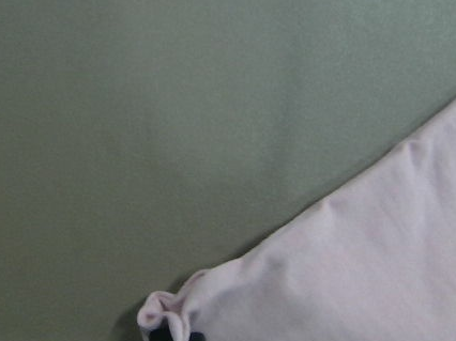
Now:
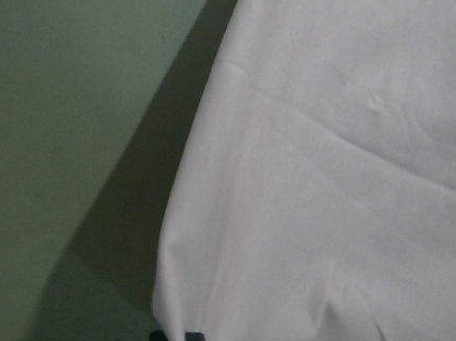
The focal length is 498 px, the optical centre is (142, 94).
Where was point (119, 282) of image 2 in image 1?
out of view
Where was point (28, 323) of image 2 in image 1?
out of view
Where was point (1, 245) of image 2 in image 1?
out of view
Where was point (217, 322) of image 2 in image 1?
out of view
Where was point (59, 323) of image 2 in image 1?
out of view
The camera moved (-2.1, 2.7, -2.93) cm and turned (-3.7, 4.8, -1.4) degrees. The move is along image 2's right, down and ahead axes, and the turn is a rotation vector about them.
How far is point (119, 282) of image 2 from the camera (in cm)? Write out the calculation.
Same point in image 1: out of view, so can't triangulate
Estimated depth ≈ 19.5 cm
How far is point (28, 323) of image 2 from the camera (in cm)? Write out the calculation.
Same point in image 1: out of view, so can't triangulate
Estimated depth ≈ 19.1 cm
